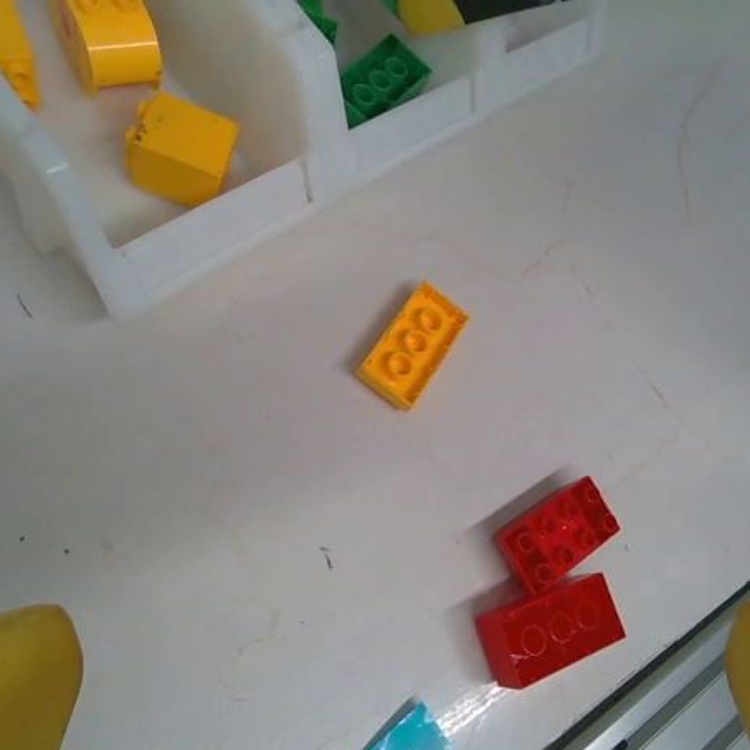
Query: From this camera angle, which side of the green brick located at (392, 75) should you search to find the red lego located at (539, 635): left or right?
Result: right
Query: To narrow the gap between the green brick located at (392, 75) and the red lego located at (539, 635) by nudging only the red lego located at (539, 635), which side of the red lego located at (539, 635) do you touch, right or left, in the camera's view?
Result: right
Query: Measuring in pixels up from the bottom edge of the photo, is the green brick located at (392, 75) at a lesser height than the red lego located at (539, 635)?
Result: no
